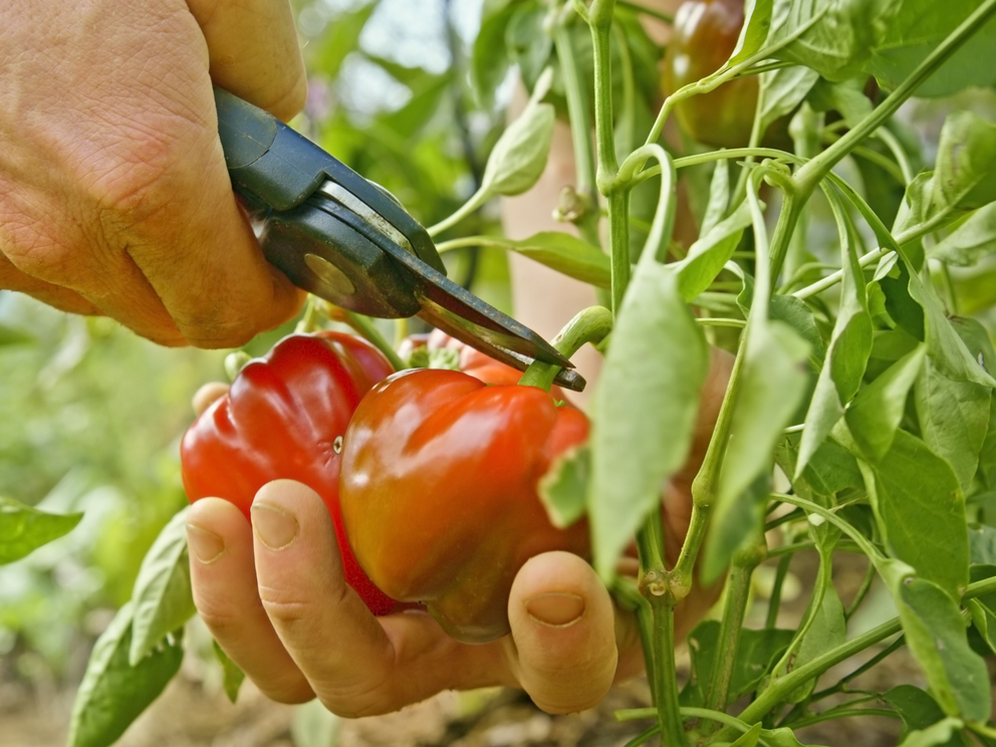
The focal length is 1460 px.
**Question:** Estimate depth: the pruning shears. Tell me briefly.
**Answer:** I'd estimate 38.4 cm.

